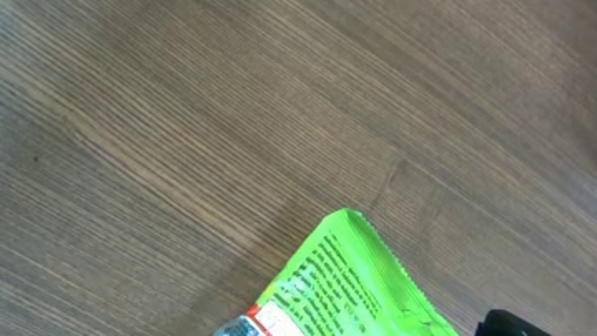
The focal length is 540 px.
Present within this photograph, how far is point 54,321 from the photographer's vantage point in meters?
0.231

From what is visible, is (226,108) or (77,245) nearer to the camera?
(77,245)

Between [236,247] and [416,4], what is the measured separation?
19.0 cm

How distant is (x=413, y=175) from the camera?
330 mm

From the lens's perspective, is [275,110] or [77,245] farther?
[275,110]

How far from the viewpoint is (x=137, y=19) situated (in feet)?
0.871

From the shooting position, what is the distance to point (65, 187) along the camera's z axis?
0.787 ft

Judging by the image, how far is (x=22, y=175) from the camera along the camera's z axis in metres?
0.231

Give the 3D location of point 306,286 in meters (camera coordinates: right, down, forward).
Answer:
(0.003, 0.058, 0.268)

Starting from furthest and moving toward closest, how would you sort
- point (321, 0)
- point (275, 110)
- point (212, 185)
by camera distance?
point (321, 0)
point (275, 110)
point (212, 185)

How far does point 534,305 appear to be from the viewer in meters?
0.359

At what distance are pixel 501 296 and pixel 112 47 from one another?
10.54 inches

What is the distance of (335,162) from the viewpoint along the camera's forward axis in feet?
1.010

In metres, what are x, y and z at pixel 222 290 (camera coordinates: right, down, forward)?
(-0.039, 0.061, 0.269)

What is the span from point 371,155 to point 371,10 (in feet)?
0.289

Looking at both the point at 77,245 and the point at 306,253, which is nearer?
the point at 77,245

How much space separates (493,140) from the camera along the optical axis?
361 mm

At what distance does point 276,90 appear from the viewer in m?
0.297

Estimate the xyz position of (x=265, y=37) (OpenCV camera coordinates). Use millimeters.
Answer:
(-19, -72, 297)

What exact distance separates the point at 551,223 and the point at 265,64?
0.214m

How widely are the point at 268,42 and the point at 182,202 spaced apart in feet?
0.332

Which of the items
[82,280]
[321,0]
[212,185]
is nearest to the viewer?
[82,280]

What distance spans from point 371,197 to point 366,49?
0.286 ft
